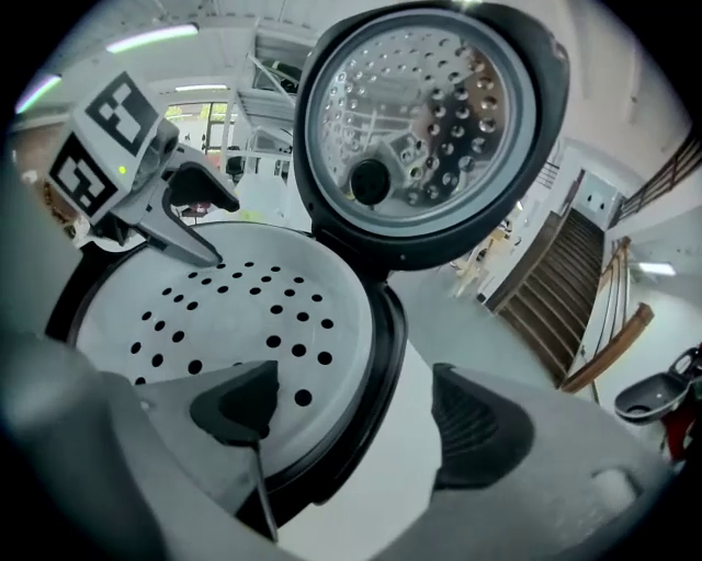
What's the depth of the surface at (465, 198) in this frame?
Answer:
roughly 4.0in
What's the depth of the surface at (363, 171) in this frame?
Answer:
roughly 6.0in
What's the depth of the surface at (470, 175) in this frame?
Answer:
roughly 3.7in
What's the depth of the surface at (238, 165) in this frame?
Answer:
roughly 140.9in
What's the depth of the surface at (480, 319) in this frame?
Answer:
roughly 58.0in
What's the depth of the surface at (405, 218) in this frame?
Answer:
roughly 5.6in
